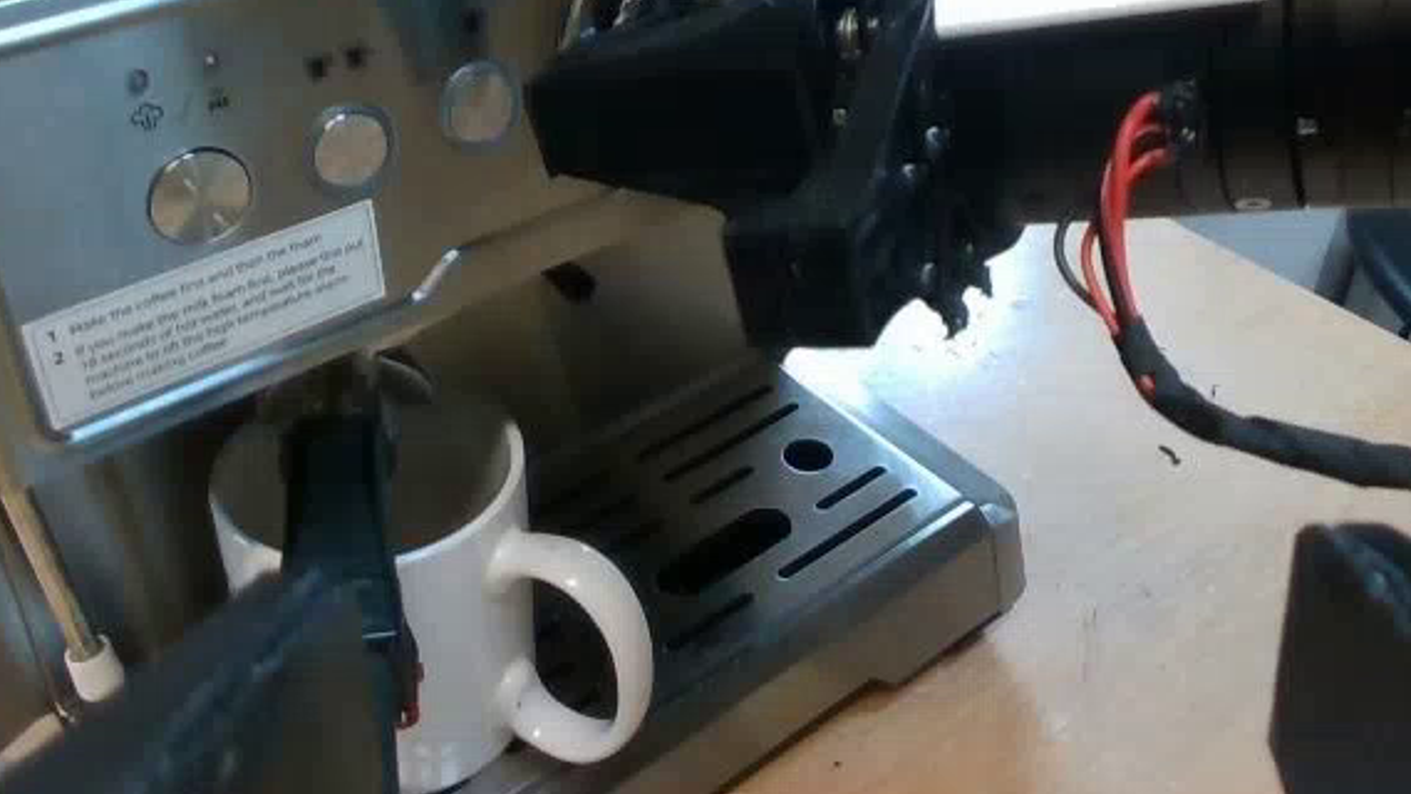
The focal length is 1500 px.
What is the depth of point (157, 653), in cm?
44.2
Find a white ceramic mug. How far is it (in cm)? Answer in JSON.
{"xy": [469, 559], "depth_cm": 38.3}
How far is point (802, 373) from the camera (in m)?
0.591
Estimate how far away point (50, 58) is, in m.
0.244
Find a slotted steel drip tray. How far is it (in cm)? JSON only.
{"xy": [804, 547], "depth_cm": 51.3}
